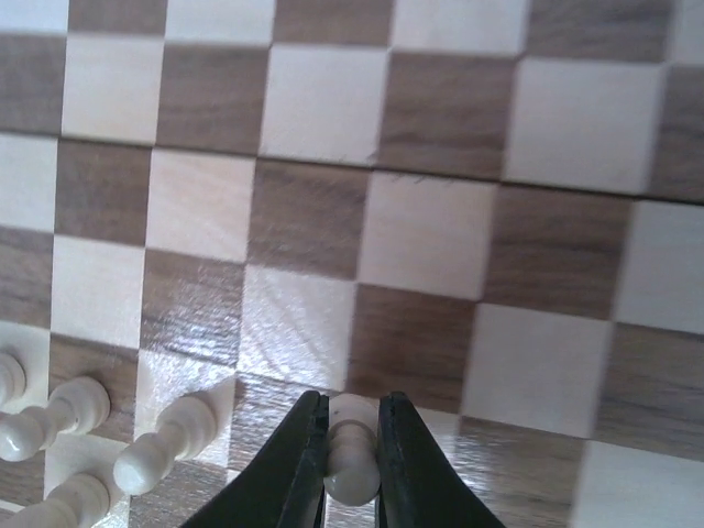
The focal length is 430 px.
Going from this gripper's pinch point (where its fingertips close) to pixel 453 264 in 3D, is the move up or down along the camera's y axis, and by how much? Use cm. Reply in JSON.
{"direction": "up", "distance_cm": 3.2}

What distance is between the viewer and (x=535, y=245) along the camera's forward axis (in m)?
0.101

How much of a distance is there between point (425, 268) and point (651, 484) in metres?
0.074

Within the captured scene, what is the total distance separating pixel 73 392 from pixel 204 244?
0.057 meters

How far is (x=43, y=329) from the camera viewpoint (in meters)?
0.130

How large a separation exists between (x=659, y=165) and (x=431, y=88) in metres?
0.054

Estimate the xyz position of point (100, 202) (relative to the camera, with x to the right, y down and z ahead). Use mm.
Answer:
(-72, -17, 122)

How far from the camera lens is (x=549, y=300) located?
10.2 cm

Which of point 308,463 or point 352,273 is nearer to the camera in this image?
point 308,463

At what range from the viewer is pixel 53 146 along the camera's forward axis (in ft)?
0.406

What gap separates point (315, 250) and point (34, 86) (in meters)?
0.096

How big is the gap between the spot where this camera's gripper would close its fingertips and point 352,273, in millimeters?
33

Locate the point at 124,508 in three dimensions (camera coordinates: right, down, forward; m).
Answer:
(-0.069, 0.076, 0.130)

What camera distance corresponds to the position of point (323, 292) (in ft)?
0.368

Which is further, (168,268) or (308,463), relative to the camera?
(168,268)

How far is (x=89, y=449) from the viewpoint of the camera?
0.131 m

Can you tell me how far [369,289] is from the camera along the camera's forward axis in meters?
0.110

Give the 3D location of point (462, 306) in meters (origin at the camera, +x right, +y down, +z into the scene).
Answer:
(0.027, 0.011, 0.106)

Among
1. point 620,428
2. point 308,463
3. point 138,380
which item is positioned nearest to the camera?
point 308,463

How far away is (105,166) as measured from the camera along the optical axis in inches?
4.76

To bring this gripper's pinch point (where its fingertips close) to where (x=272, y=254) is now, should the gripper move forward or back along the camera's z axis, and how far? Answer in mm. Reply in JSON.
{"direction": "forward", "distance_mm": 18}

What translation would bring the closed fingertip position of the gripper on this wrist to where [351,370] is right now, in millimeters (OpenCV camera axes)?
(-2, -4, 17)

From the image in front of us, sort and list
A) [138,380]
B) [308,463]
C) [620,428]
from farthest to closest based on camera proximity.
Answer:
[138,380] → [620,428] → [308,463]

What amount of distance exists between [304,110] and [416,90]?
0.028m

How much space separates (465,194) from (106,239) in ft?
0.329

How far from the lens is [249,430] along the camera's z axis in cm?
12.0
